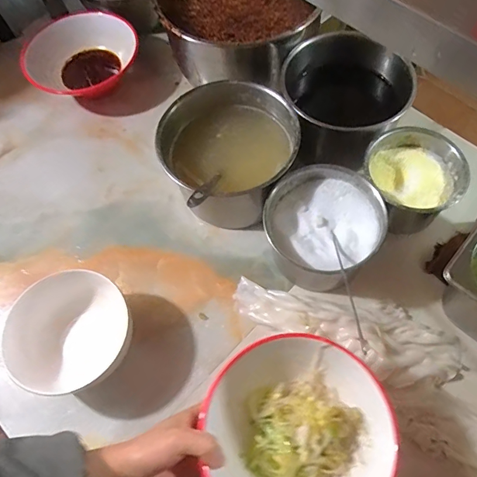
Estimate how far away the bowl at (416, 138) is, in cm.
60.8
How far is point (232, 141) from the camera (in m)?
0.556
